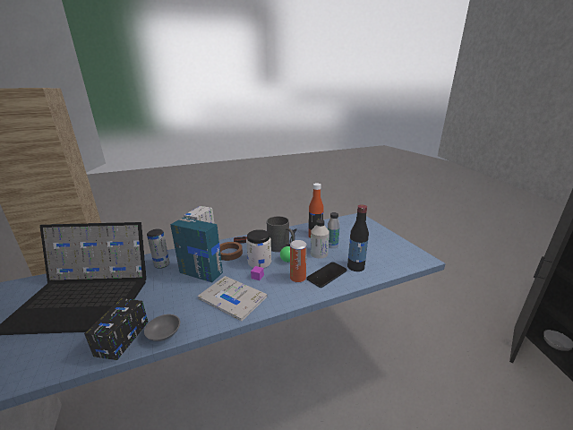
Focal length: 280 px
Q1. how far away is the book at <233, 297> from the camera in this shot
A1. 33.4 in

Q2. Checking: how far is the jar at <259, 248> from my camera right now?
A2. 37.8 in

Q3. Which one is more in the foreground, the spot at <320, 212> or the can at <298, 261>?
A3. The can at <298, 261>

